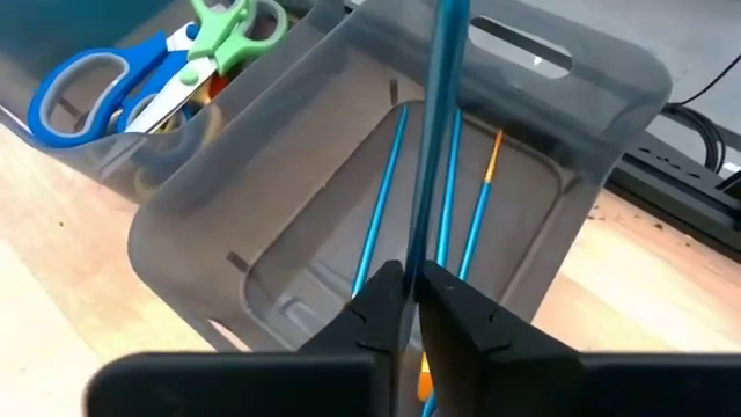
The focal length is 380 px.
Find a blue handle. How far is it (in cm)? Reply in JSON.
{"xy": [137, 58], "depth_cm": 21.8}
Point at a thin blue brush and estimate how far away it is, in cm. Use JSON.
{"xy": [376, 219], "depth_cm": 21.8}
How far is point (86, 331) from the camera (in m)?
0.196
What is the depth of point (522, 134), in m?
0.230
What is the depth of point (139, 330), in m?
0.195
